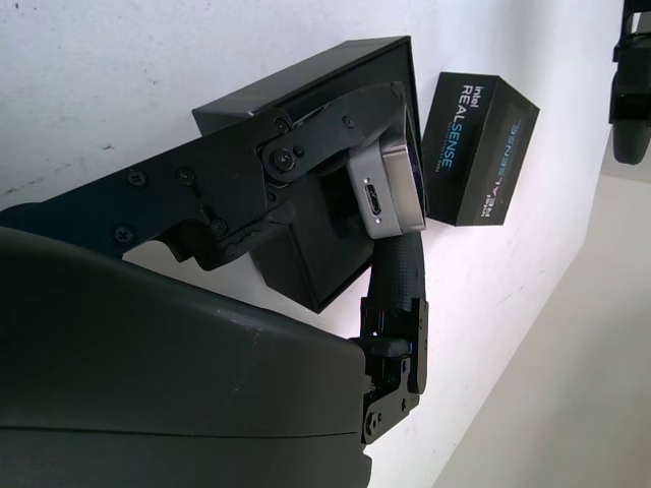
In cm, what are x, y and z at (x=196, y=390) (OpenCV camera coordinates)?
(-2.1, 2.2, 6.1)

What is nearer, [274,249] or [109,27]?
[109,27]

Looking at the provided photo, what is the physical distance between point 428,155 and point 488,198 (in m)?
0.056

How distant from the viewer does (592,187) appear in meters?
0.746

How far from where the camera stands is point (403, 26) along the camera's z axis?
21.3 cm

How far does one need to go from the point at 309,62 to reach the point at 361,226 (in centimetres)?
7.1

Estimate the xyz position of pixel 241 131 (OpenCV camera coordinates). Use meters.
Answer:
(-0.020, -0.024, 0.085)

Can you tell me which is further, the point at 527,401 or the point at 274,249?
the point at 527,401

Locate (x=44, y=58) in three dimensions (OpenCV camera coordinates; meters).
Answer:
(-0.079, -0.051, 0.108)

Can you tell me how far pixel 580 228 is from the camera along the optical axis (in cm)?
78.9

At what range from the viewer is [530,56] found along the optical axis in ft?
1.142

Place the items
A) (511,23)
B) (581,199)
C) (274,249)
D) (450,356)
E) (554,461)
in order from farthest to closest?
(554,461) → (581,199) → (450,356) → (511,23) → (274,249)

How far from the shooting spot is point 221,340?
64mm

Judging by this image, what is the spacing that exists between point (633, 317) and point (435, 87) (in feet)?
3.730

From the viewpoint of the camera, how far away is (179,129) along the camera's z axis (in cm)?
14.1

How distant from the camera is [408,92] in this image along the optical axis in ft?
0.562

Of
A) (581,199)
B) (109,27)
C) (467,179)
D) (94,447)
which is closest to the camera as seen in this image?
(94,447)

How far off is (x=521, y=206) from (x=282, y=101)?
1.372 ft

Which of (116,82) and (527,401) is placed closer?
(116,82)

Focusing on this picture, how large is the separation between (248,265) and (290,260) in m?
0.031

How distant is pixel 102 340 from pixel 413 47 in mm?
226

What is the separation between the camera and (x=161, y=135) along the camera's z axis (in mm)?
137

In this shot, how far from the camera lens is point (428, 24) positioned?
0.229m
